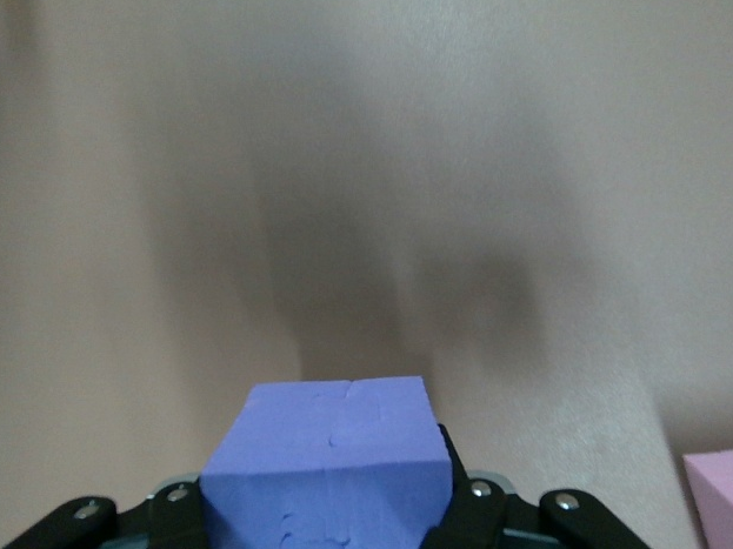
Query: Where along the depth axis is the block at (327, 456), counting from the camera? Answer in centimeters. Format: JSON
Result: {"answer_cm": 11.8}
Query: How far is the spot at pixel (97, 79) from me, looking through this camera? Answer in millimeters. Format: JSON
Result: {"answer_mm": 283}
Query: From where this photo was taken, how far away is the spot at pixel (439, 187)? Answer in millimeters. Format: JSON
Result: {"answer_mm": 220}
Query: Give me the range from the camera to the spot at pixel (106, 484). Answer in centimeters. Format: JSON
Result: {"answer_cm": 27.4}
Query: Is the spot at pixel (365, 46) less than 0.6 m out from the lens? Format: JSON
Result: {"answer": true}
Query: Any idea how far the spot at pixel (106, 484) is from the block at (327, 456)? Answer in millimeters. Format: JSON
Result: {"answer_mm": 229}
